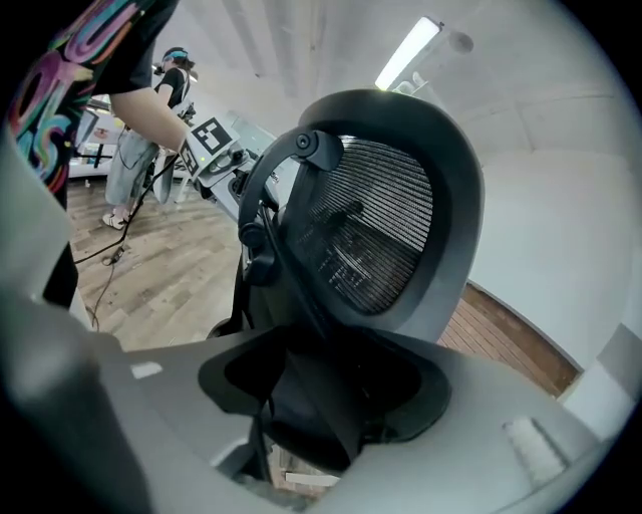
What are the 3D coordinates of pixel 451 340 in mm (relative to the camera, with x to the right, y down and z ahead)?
(927, 616, 804)

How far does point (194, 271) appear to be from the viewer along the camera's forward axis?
3.481 ft

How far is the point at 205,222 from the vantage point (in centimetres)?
169.6

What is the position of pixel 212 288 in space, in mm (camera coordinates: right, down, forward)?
(-911, 278, 1077)

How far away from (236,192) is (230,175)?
0.032m

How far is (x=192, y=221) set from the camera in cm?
151.3

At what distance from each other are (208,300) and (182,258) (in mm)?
492

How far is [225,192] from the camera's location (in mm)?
220

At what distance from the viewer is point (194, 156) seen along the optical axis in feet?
0.546

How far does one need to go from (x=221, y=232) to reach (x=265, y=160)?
2144 millimetres

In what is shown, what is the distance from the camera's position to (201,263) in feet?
3.889

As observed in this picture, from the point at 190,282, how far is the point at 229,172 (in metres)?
1.200

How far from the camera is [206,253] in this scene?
4.338 feet

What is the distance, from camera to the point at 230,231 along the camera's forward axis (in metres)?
1.973

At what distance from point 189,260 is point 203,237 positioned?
46.6 centimetres

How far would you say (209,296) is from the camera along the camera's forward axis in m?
0.997

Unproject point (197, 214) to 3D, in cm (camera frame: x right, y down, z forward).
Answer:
(-172.1, -55.7, 169.9)
